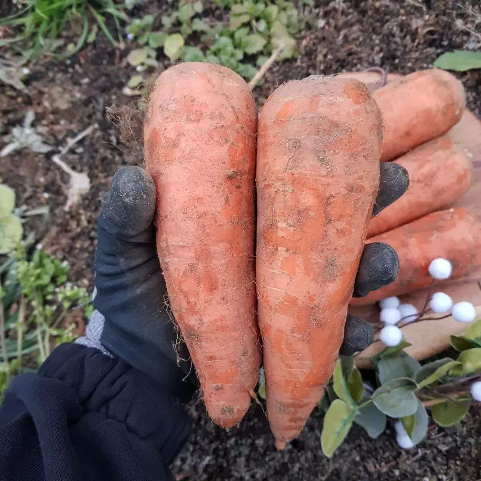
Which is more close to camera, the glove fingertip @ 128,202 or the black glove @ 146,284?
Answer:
The glove fingertip.
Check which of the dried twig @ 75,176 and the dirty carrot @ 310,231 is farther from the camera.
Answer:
The dried twig.
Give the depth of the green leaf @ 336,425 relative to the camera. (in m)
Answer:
0.331 m.
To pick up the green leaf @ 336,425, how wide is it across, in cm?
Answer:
1.5 cm.
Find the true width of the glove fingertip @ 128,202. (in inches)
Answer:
1.0 in.
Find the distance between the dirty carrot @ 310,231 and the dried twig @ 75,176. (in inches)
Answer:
9.1 in.
